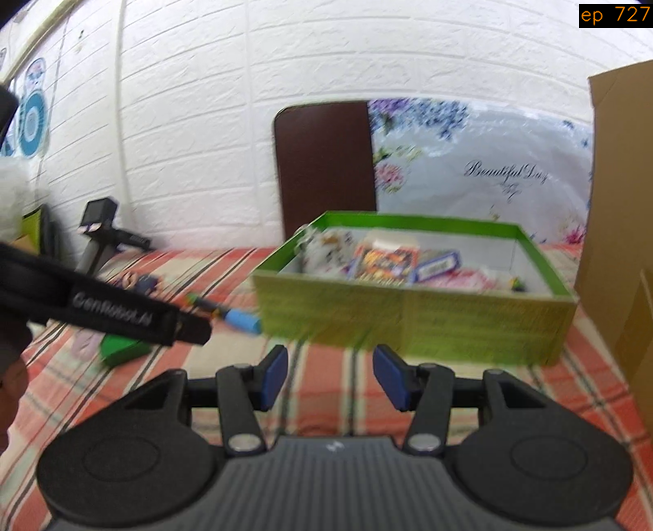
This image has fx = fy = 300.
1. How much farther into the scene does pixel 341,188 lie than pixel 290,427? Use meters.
Approx. 0.314m.
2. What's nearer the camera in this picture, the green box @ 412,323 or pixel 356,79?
The green box @ 412,323.
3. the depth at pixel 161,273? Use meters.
Approx. 0.455m.
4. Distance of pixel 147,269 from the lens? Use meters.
Approx. 0.476m.
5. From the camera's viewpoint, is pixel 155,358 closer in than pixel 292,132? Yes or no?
Yes.
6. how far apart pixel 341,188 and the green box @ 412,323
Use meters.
Approx. 0.333m.
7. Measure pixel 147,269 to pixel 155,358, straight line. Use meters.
Approx. 0.285m.
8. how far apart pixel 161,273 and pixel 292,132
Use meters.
Approx. 0.328m.
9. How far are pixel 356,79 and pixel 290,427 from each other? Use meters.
Approx. 0.514m.
